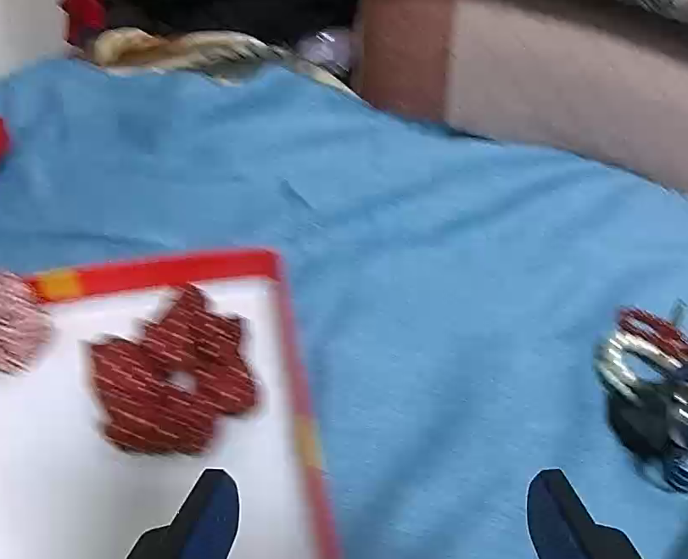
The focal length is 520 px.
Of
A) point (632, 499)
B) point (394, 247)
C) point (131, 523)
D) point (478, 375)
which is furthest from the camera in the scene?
point (394, 247)

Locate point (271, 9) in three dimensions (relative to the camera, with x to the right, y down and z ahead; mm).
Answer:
(-90, -325, 564)

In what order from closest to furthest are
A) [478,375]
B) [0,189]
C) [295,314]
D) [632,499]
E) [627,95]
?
1. [632,499]
2. [478,375]
3. [295,314]
4. [0,189]
5. [627,95]

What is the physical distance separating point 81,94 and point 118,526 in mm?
462

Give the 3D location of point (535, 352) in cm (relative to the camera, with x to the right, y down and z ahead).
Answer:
(11.1, 4.1, 28.7)

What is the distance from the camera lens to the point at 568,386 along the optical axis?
0.884 feet

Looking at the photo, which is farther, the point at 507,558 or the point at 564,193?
the point at 564,193

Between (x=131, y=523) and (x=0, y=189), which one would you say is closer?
(x=131, y=523)

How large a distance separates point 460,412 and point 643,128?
418 millimetres

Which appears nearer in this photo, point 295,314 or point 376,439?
point 376,439

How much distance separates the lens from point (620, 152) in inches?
19.74

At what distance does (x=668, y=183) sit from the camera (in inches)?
19.86

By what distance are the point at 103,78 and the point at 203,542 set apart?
22.20 inches

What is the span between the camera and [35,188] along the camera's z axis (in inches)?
15.98

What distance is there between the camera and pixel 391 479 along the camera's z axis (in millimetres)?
226

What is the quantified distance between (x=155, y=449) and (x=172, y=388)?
29 mm

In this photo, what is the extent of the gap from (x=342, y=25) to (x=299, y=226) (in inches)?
13.47

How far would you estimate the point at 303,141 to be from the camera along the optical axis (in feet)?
1.486

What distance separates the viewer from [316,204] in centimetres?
37.7

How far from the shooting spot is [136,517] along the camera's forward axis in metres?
0.197

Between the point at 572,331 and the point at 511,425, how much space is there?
8.8 cm

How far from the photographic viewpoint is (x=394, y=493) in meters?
0.221

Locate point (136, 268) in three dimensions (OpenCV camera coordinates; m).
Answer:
(-0.120, -0.009, 0.286)
